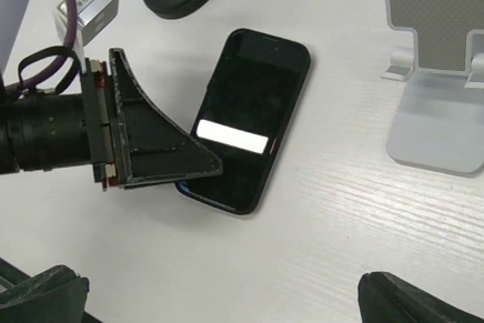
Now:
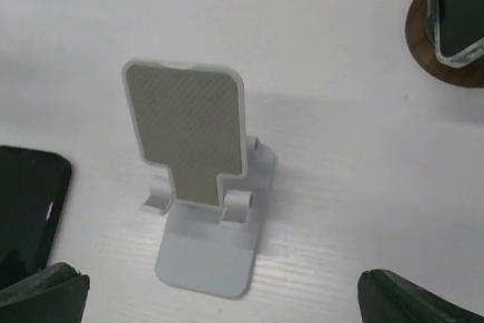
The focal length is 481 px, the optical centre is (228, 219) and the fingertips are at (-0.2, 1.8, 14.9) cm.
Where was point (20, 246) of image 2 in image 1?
[255, 125]
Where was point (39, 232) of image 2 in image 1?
[276, 113]
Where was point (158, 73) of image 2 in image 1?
out of view
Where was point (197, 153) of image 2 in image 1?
[449, 8]
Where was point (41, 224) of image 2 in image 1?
[278, 106]
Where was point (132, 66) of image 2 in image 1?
out of view
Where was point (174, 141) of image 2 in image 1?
out of view
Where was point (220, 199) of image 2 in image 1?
[467, 62]
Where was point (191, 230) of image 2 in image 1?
[427, 106]
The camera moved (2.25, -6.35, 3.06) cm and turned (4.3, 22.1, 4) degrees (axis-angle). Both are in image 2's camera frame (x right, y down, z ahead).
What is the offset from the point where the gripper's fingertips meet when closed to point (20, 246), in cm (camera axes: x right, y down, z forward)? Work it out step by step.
Match in image 1: (255, 125)
Lens distortion: small
Without the rotation = (255, 125) rotated by (-4.3, -22.1, -4) degrees = (58, 163)
Disparity in y = 163 - 246 = -83 px
Pixels from centre = 163 - 219 = -56 px
Depth = (focal length * move down - pixels from centre * move ahead) / disparity = (481 * (-6.35) - (-56) * 3.06) / (-83) = (-3054.35 - (-171.36)) / (-83) = -2882.99 / (-83) = 34.7 cm
Right of the camera = (x - centre x) * depth / focal length = (20 - 228) * 34.7 / 481 = -15.0 cm
Down from the camera = (y - centre y) * depth / focal length = (246 - 219) * 34.7 / 481 = 1.9 cm
From the fingertips = (right, down, depth) - fingertips = (-15.0, 1.9, 34.7) - (-0.2, 1.8, 14.9) = (-14.8, 0.1, 19.8) cm
Would closing now pinch that exact spot? no
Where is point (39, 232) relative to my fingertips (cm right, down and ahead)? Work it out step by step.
Match in image 1: (276, 113)
Lens distortion: small
Without the rotation = (276, 113) rotated by (-4.3, -22.1, -4) degrees = (81, 151)
Disparity in y = 151 - 232 = -81 px
Pixels from centre = 151 - 219 = -68 px
Depth = (focal length * move down - pixels from centre * move ahead) / disparity = (481 * (-6.35) - (-68) * 3.06) / (-81) = (-3054.35 - (-208.08)) / (-81) = -2846.27 / (-81) = 35.1 cm
Right of the camera = (x - centre x) * depth / focal length = (39 - 228) * 35.1 / 481 = -13.8 cm
Down from the camera = (y - centre y) * depth / focal length = (232 - 219) * 35.1 / 481 = 0.9 cm
From the fingertips = (right, down, depth) - fingertips = (-13.8, 0.9, 35.1) - (-0.2, 1.8, 14.9) = (-13.6, -0.9, 20.2) cm
Would closing now pinch that exact spot? no
